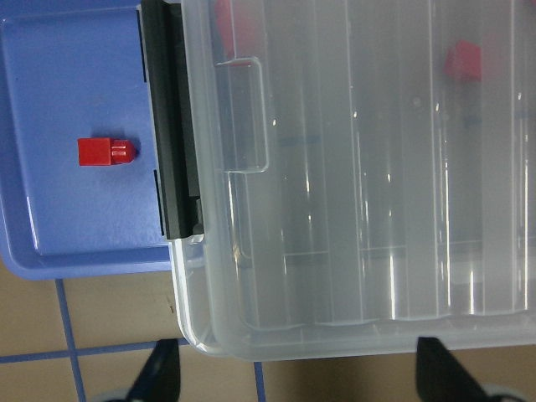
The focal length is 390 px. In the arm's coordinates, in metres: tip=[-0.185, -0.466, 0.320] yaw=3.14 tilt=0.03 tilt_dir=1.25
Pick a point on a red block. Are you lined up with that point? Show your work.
Red block: pixel (95, 151)
Where the gripper would land: (282, 214)
Gap right in the image ≈ -0.212 m
Gap up in the image ≈ 0.081 m
Image right, in the arm's axes = (cos(yaw), sin(yaw)) = (cos(3.14), sin(3.14)) = (-1.000, 0.002)
Image up, in the arm's axes = (-sin(yaw), cos(yaw)) = (-0.002, -1.000)
Move = gap right * image right + gap up * image up = -0.212 * (-1.000, 0.002) + 0.081 * (-0.002, -1.000) = (0.212, -0.081) m
Target = tip + move = (-0.185, -0.466) + (0.212, -0.081) = (0.027, -0.547) m
Length of the move = sqrt(0.212^2 + (-0.081)^2) = 0.227 m
Lined up (within 0.02 m)? 0.227 >= 0.02, so no
